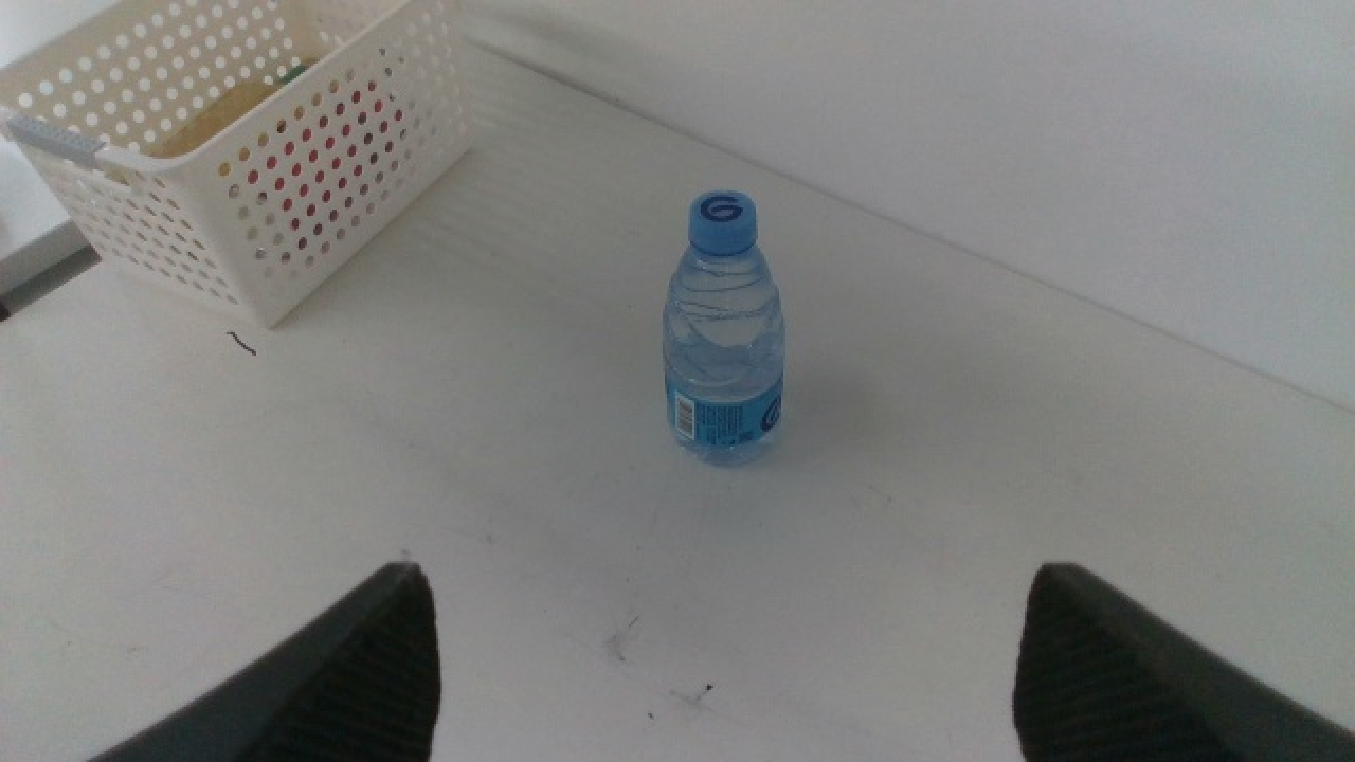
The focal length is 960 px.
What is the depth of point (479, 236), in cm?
69.3
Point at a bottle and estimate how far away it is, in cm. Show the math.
Pixel: (723, 310)
Opposite edges: (665, 328), (782, 328)
Size in pixels = 782 - 665 = 117 px
Physical size: about 5.9 cm
Depth = focal length * physical size / size in pixels = 960 * 5.9 / 117 = 48.4 cm
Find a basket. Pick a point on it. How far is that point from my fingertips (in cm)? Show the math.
Where the fingertips would meet: pixel (730, 635), depth: about 11.9 cm
Basket: pixel (233, 221), depth: about 55.2 cm
Forward = object depth - fingertip depth = 55.2 - 11.9 = 43.3 cm
Right of the fingertips: about -26.1 cm
Down from the fingertips: about -12.3 cm
Straight-line distance = sqrt(forward^2 + right^2 + down^2) = sqrt(43.3^2 + (-26.1)^2 + (-12.3)^2) = 52.0 cm
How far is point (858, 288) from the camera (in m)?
0.657
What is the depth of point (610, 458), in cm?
56.4
